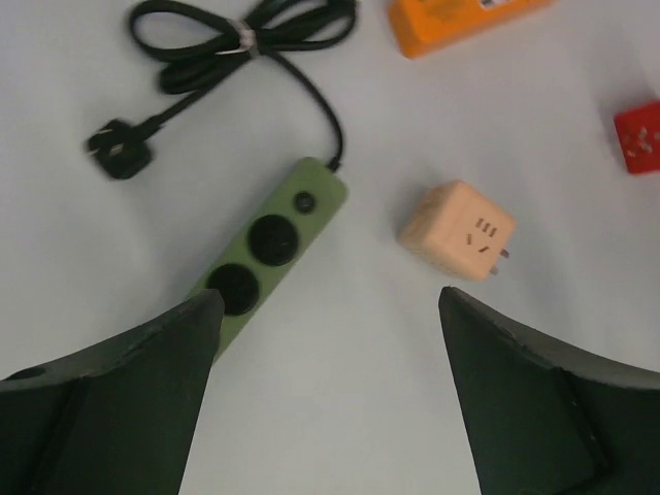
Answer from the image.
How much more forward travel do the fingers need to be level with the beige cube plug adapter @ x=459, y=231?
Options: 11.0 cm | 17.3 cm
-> 11.0 cm
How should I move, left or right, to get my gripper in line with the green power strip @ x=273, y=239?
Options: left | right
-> left
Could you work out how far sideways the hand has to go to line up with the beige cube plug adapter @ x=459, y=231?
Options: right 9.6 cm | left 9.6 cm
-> right 9.6 cm
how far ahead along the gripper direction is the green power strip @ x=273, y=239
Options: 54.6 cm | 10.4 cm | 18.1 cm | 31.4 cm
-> 10.4 cm
